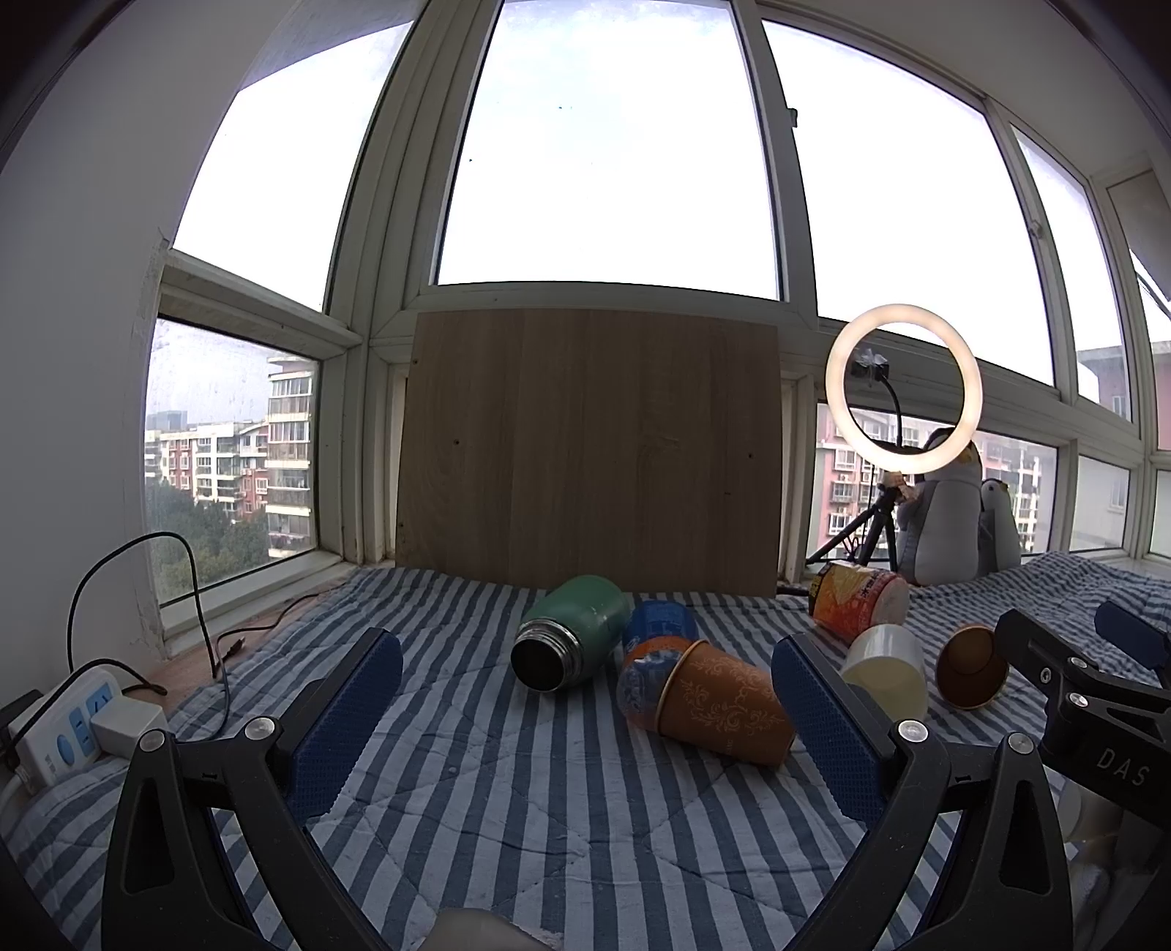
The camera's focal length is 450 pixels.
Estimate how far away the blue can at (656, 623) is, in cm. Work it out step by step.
Physical size ≈ 5.6 cm
Opposite edges: (625, 629), (693, 616)
Size in pixels = √((693 − 625)² + (629 − 616)²) = 69 px
Depth = focal length × physical size ÷ size in pixels = 450 × 5.6 ÷ 69 = 36.5 cm
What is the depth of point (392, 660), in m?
0.101
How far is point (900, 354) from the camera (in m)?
0.596
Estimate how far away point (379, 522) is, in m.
0.694
